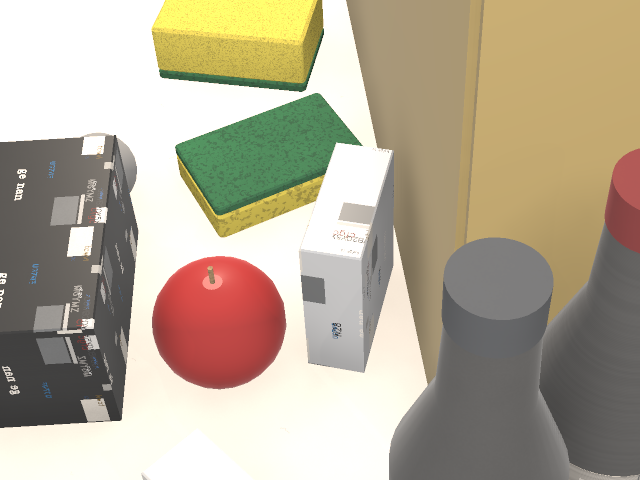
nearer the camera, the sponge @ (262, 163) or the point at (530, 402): point at (530, 402)
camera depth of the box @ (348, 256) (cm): 51.6
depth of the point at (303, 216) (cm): 65.5
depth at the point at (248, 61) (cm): 71.8
